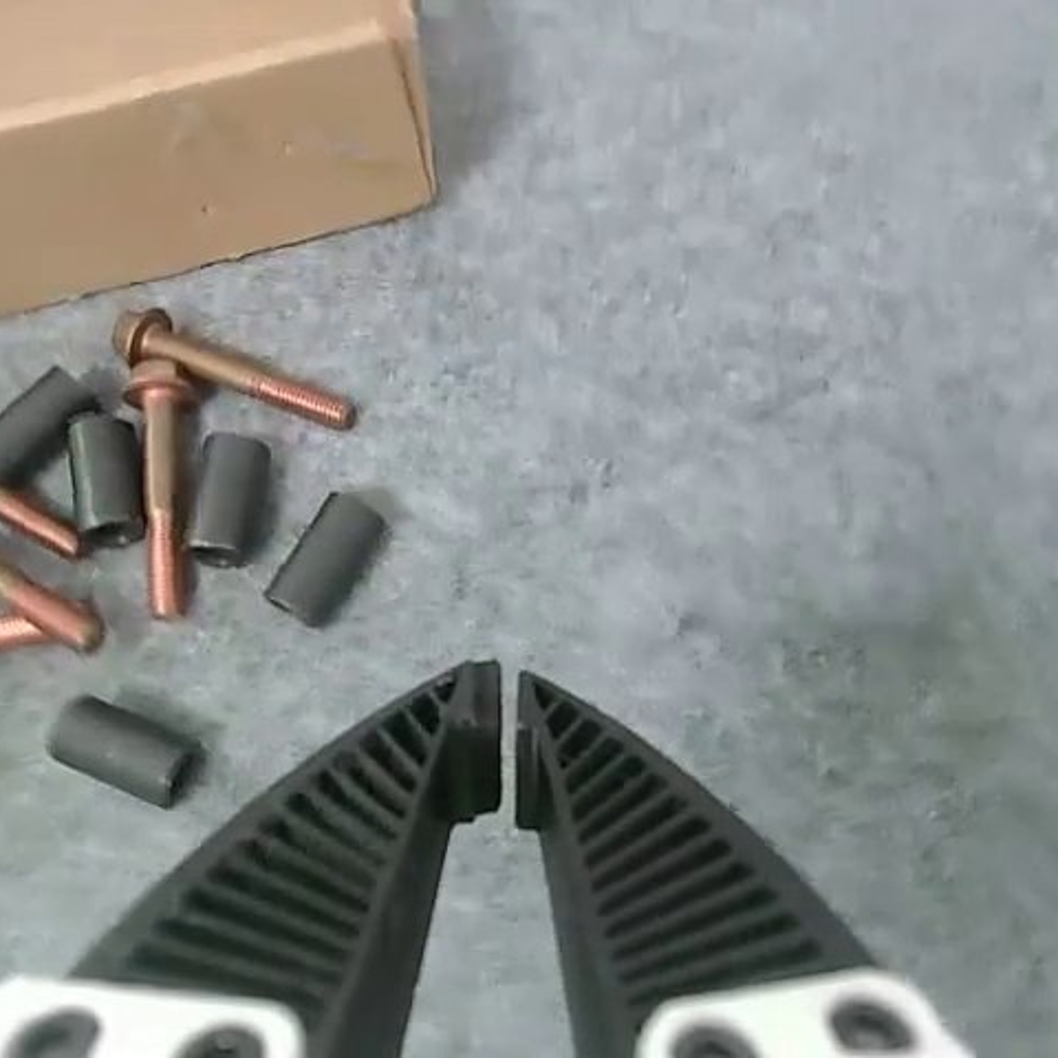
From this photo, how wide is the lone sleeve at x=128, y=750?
18 mm
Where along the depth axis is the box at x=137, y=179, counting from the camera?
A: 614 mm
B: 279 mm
B: 279 mm
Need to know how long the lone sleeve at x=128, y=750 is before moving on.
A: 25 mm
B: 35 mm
B: 35 mm
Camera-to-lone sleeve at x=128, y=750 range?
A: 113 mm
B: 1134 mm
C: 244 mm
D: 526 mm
C: 244 mm
